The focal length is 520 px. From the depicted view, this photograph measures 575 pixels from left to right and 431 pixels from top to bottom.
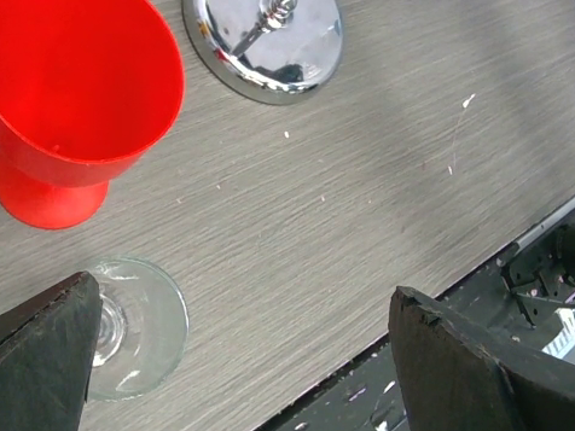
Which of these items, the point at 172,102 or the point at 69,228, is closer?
the point at 172,102

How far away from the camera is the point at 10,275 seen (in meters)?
0.32

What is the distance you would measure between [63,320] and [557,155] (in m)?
0.64

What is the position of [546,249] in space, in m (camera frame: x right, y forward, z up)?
(0.272, 0.564, -0.036)

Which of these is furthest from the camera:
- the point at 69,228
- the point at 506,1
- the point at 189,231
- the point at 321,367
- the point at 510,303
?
the point at 506,1

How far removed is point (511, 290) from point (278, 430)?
28.9 centimetres

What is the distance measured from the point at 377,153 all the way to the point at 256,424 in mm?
260

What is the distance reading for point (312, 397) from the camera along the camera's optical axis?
0.41 m

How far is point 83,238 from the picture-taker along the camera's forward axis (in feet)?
1.13

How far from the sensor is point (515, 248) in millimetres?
557

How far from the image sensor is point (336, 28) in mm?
470

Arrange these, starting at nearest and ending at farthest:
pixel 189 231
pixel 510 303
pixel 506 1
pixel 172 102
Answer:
pixel 172 102 < pixel 189 231 < pixel 510 303 < pixel 506 1

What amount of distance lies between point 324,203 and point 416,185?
10.9 centimetres

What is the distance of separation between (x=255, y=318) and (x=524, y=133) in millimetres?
397

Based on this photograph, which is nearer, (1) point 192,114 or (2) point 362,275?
(1) point 192,114

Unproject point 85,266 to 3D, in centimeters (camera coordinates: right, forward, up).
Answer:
(-13.6, 34.2, -3.4)

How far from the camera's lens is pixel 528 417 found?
0.08 metres

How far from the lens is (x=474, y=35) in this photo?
0.60 meters

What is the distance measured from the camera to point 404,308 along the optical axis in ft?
0.45

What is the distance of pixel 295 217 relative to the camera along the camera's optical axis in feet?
1.42

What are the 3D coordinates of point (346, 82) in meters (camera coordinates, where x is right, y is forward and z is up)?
(0.053, 0.489, 0.122)

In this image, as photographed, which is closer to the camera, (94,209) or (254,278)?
(94,209)

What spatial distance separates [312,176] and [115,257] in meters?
0.18
